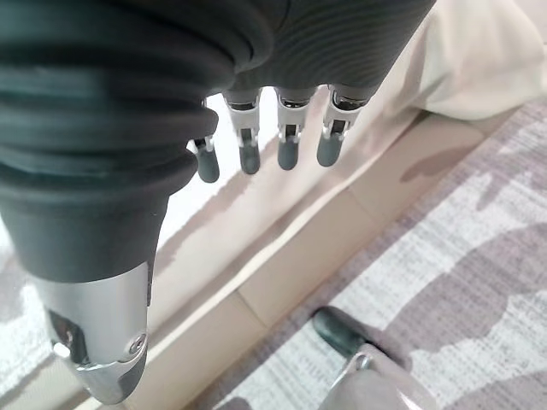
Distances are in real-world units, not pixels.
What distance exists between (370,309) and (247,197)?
1.524ft

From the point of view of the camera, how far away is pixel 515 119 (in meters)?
0.647

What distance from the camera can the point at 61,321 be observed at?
65 mm

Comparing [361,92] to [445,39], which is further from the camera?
[445,39]

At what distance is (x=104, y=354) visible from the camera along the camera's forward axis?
7.5 cm

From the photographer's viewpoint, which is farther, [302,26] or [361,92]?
[361,92]

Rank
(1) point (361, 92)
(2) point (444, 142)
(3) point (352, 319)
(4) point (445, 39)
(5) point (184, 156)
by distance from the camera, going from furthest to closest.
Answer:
(3) point (352, 319)
(2) point (444, 142)
(4) point (445, 39)
(1) point (361, 92)
(5) point (184, 156)

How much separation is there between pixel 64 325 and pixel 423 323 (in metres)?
0.658

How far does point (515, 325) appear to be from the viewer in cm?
53.8

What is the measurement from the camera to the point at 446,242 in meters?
0.597

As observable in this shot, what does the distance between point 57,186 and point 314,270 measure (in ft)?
1.150

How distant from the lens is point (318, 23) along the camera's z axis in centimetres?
6.5

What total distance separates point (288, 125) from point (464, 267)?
2.058 feet

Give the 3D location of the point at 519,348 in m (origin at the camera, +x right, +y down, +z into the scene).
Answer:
(0.513, 0.259, 0.526)

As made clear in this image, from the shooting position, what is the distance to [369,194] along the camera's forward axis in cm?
37.9

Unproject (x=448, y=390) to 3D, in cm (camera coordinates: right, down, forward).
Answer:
(36.7, 33.8, 52.5)

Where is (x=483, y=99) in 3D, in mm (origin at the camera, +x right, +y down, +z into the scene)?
(312, -168, 375)

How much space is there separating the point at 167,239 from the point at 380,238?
0.525 metres

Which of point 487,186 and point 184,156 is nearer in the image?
point 184,156

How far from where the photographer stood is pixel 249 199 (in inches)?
10.25

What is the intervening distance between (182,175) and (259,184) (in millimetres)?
193

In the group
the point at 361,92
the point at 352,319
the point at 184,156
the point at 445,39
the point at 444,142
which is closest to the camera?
the point at 184,156

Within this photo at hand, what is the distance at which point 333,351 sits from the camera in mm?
572
